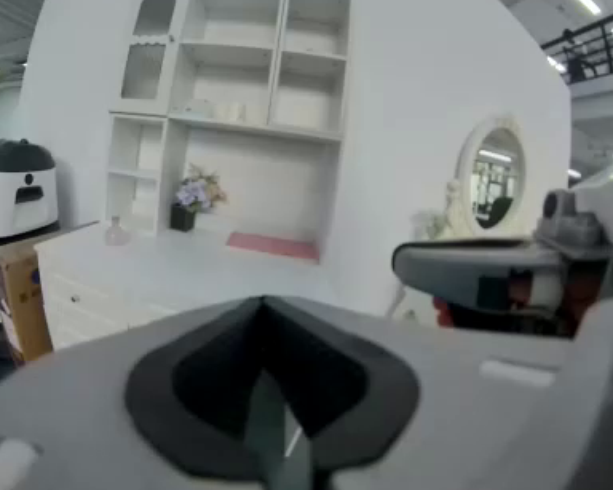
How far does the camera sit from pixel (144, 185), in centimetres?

It's roughly 105.1cm from the lens.

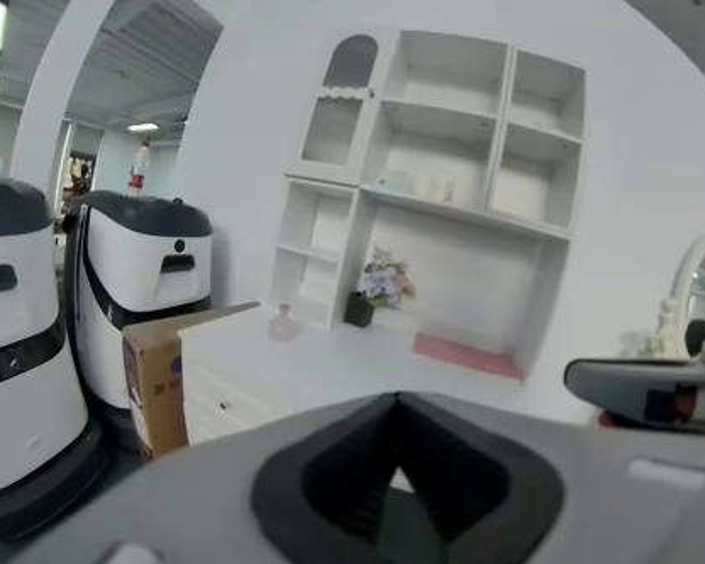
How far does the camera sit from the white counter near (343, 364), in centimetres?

It's roughly 72.1cm from the lens.

